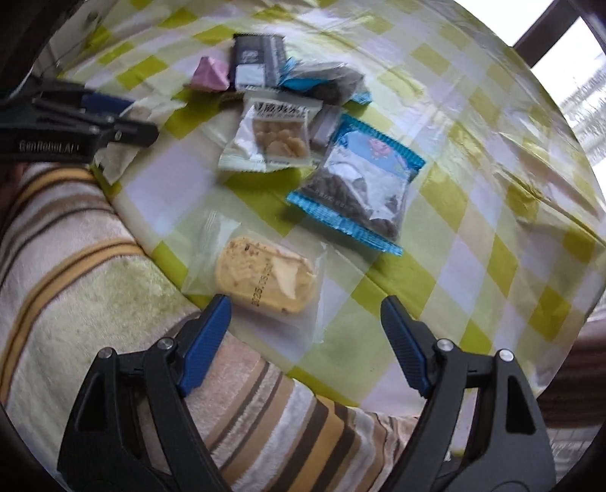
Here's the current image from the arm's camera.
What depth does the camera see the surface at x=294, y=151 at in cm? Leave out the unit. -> 14.8
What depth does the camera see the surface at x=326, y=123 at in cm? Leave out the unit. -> 16.5
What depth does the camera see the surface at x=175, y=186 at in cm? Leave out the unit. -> 13.8
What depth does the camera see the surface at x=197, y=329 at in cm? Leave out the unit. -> 7.8
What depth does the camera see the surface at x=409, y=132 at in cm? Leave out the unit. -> 20.7
